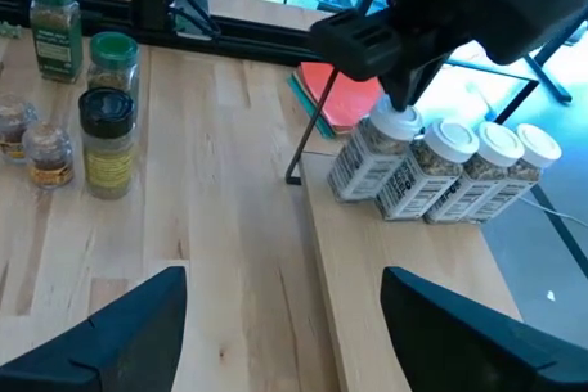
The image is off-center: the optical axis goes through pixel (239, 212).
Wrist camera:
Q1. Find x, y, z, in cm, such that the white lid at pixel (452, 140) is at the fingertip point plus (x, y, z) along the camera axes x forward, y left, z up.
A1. (23.6, -16.0, 8.0)

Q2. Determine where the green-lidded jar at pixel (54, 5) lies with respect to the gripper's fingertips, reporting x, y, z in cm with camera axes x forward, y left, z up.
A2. (31.4, 20.8, 23.3)

